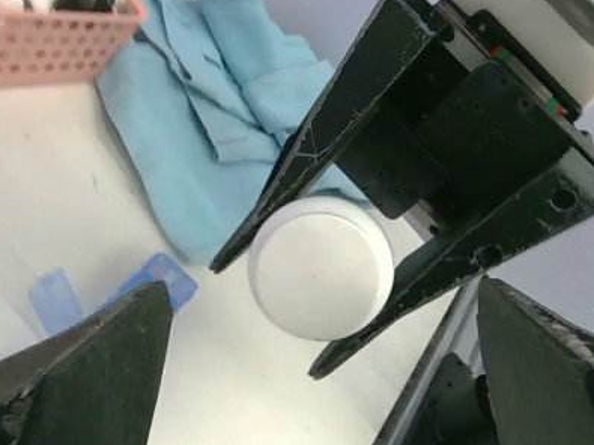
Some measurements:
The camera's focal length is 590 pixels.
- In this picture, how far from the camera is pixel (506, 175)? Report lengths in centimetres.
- Seen from the camera, pixel (506, 175) lies at a depth of 20.6 centimetres.
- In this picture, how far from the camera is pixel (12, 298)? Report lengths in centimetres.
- Seen from the camera, pixel (12, 298) lies at a depth of 37.0 centimetres.
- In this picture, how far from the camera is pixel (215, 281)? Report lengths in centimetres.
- Seen from the camera, pixel (215, 281) lies at a depth of 48.5 centimetres.
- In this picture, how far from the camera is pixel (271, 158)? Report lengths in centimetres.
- Seen from the camera, pixel (271, 158) lies at a depth of 62.1 centimetres.
